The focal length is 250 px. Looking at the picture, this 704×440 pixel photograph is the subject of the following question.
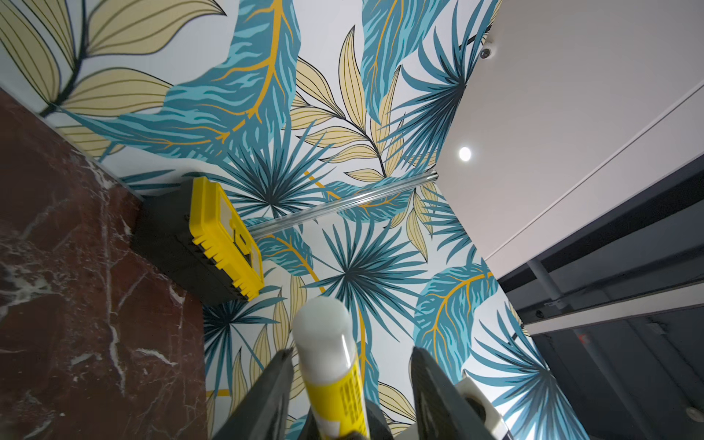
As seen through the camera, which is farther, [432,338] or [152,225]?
[432,338]

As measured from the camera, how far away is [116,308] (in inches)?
17.85

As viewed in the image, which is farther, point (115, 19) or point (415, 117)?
point (415, 117)

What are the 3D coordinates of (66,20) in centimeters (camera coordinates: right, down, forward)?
(-41.1, -26.9, 35.5)

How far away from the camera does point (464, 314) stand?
2.627 feet

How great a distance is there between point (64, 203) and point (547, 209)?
241.6cm

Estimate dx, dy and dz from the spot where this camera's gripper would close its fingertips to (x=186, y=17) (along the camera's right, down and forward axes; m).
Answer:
(-0.267, -0.357, 0.304)

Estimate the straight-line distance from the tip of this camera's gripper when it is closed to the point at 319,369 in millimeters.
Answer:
13

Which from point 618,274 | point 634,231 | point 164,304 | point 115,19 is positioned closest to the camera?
point 115,19

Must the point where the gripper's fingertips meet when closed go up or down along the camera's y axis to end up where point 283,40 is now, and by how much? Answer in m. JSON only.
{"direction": "up", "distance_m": 0.376}

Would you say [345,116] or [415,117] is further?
[415,117]

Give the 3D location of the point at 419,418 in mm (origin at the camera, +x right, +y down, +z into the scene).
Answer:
(24, 65, 85)

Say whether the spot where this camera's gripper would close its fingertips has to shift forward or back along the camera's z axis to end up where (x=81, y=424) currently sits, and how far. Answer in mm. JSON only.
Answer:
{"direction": "forward", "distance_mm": 251}

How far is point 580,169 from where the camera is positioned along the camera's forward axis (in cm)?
154.9

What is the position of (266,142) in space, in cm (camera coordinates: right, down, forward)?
(-22.3, -19.0, 65.3)

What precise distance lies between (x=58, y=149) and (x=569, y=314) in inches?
109.57

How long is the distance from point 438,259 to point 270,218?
2.074 ft

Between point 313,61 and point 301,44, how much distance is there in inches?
1.63

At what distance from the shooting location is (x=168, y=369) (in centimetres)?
54.0

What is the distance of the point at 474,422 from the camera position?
61 millimetres

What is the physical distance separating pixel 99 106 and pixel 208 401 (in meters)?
0.727

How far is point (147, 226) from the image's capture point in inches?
21.61

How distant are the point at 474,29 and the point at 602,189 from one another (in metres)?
1.514

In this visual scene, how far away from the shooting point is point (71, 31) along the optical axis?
1.201ft

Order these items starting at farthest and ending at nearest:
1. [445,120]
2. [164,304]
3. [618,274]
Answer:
[618,274]
[445,120]
[164,304]

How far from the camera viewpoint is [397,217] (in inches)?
38.34

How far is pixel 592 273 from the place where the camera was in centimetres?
216.3
